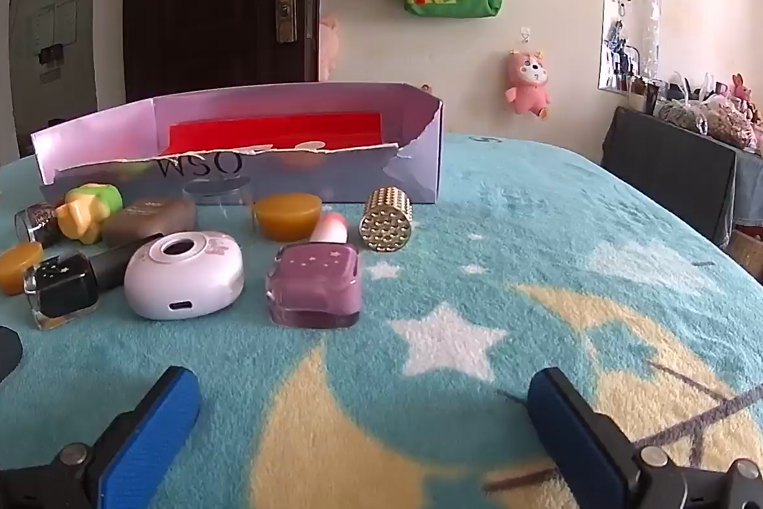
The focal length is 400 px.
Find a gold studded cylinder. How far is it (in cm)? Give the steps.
Pixel: (386, 226)
Edges: (364, 212), (411, 227)
Size in pixels = √((411 − 364)² + (227 − 212)²) = 49 px
Real size ≈ 2.4 cm
Distance from the camera = focal length × real size / size in pixels = 400 × 2.4 / 49 = 19.6 cm
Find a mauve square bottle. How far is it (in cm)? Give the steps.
Pixel: (314, 290)
Edges: (265, 285), (360, 285)
Size in pixels = 360 − 265 = 95 px
Real size ≈ 3.4 cm
Distance from the camera = focal length × real size / size in pixels = 400 × 3.4 / 95 = 14.3 cm
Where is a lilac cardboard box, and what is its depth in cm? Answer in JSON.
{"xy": [117, 144], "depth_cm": 34.3}
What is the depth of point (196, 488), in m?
0.080
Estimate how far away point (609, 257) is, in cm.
18.9
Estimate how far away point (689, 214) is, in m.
0.840
